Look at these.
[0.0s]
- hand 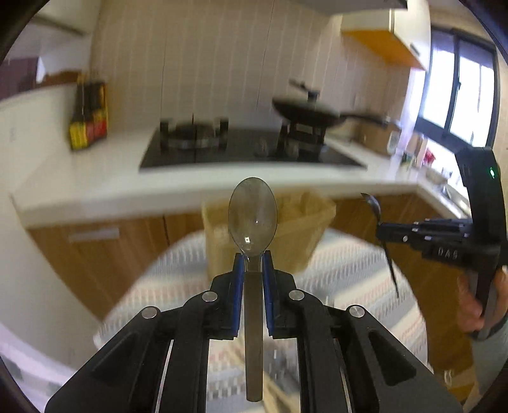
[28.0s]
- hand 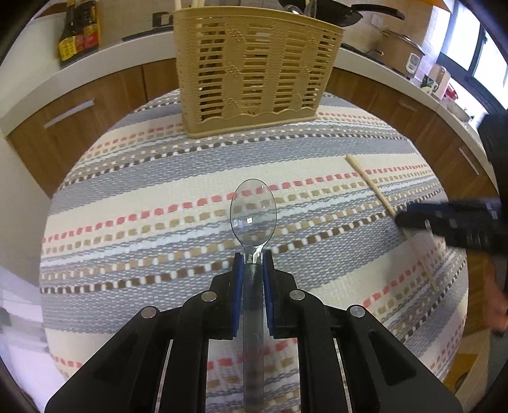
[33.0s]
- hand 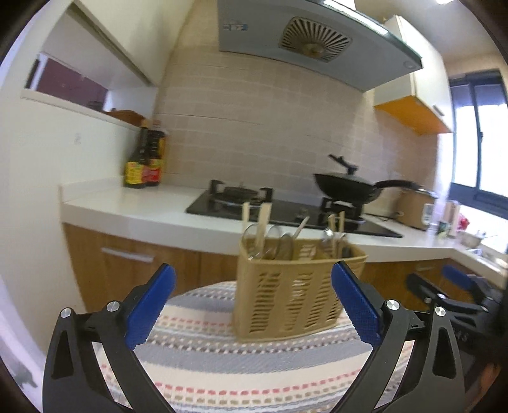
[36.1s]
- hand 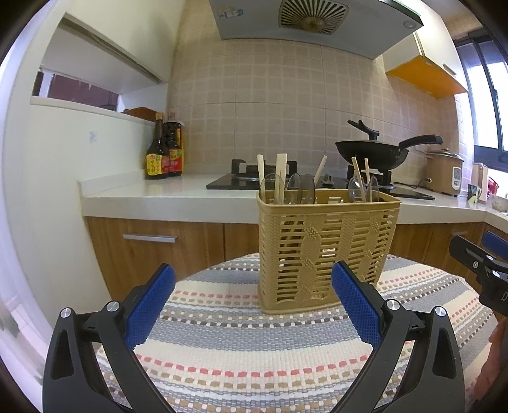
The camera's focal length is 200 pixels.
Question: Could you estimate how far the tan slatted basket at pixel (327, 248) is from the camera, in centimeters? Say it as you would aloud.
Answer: Twenty centimetres

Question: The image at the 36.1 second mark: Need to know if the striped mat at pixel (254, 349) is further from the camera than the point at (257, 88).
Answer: No

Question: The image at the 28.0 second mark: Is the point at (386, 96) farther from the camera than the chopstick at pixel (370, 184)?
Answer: Yes

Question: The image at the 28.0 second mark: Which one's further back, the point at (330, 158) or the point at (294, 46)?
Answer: The point at (330, 158)

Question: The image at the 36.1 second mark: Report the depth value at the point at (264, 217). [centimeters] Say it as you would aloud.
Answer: Twenty centimetres

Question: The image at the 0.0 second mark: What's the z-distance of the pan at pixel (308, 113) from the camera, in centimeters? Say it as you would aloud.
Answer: Fifty-nine centimetres

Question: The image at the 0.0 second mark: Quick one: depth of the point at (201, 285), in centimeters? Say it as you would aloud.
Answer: Thirty-one centimetres

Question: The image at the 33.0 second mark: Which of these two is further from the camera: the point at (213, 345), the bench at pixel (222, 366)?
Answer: The point at (213, 345)

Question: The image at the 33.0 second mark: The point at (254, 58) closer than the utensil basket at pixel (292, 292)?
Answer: No

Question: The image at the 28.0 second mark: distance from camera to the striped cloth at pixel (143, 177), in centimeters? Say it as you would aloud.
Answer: Seventeen centimetres

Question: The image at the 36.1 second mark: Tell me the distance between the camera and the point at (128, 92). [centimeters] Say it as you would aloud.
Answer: Seventy-eight centimetres

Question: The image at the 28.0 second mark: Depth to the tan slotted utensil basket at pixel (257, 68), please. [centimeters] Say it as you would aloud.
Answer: Sixteen centimetres

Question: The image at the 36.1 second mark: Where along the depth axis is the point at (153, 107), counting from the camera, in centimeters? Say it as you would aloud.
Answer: Eighty-one centimetres

